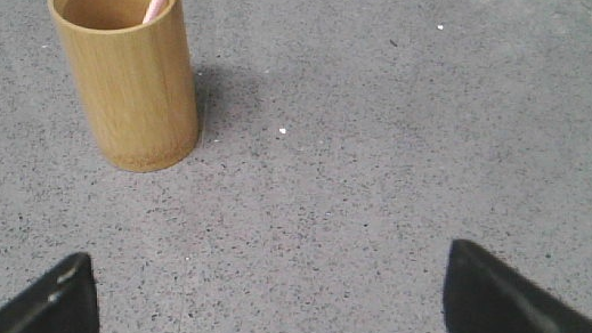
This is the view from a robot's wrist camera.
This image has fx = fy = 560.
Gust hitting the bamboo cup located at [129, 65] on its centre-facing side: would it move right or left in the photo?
left
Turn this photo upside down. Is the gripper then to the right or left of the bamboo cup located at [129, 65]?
left
